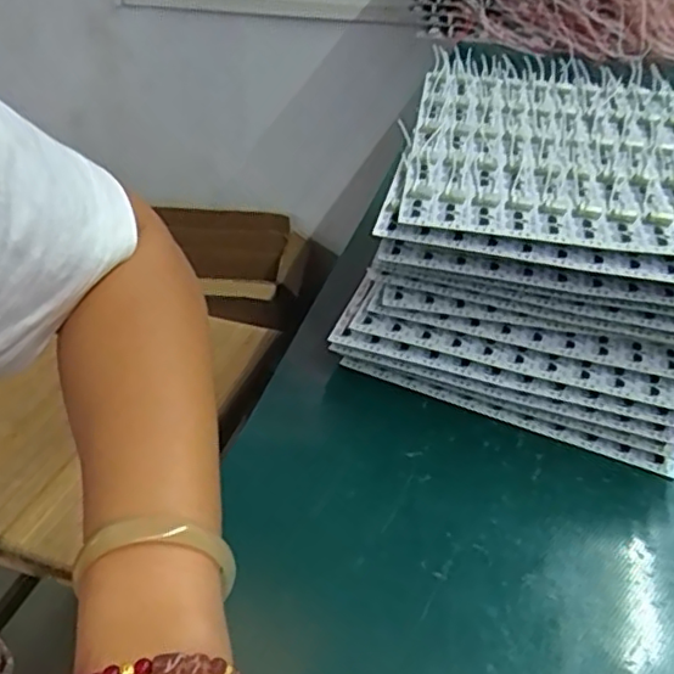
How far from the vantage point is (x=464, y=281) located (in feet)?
1.291

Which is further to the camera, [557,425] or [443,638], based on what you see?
[557,425]

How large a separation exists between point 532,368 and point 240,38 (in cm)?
121.9

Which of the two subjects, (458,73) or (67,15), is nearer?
(458,73)

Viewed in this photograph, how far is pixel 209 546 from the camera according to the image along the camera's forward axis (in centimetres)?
26.4

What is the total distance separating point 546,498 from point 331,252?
1.294 meters

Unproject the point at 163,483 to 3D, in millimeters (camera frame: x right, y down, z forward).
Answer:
(-69, 59, 276)

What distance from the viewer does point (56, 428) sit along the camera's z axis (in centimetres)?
69.2

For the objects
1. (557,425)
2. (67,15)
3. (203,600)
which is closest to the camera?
(203,600)

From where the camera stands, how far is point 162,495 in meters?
0.271

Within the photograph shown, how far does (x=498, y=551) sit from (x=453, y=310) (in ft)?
0.467

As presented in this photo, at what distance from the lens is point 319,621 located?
0.993 ft

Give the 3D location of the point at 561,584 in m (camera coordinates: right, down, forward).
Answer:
(0.104, 0.115, 0.326)

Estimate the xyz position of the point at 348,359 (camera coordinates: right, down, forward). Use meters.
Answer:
(0.007, 0.014, 0.429)

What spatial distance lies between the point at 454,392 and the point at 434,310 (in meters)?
0.050

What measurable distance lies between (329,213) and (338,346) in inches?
46.48

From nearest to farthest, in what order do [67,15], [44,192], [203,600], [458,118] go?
[203,600]
[44,192]
[458,118]
[67,15]

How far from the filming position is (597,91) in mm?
524

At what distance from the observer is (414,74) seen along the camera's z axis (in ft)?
3.904

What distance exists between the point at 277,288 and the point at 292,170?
27.6 cm

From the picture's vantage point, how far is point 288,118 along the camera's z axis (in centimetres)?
149.6

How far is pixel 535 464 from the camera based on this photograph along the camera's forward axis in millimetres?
387
